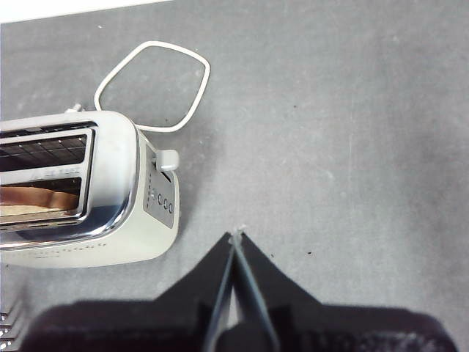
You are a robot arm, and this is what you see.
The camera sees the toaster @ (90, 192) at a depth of 13.6 inches.
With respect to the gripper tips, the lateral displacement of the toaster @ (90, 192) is 6.1 inches left.
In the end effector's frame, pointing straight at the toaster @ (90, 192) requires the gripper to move down.
